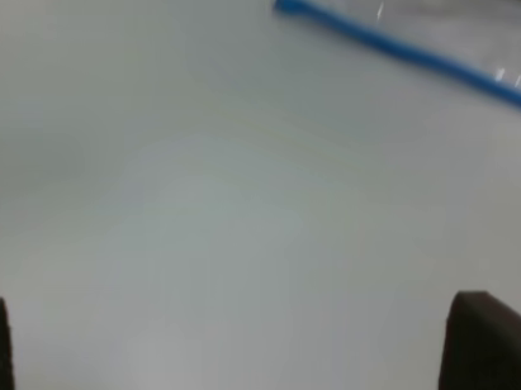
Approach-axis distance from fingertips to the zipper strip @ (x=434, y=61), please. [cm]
33.2 cm in the pointing direction.

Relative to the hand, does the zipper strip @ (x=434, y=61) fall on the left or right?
Right, as far as I can tell.

